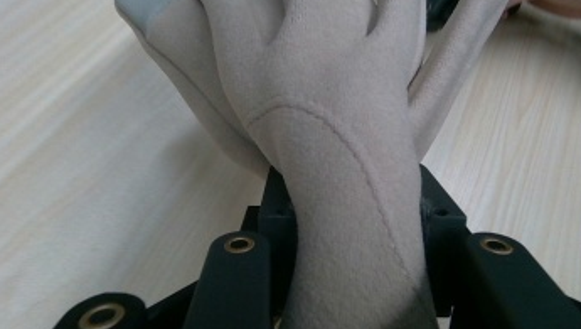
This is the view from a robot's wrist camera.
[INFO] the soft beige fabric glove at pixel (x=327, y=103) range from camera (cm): 8.5
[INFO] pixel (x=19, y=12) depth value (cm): 19.8
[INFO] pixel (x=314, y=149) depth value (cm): 8.3
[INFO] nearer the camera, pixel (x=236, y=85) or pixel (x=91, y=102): pixel (x=236, y=85)
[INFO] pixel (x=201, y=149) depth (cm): 19.0
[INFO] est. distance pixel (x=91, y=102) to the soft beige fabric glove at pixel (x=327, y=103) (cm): 15.0
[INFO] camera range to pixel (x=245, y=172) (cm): 19.0
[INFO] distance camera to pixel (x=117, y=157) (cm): 18.0
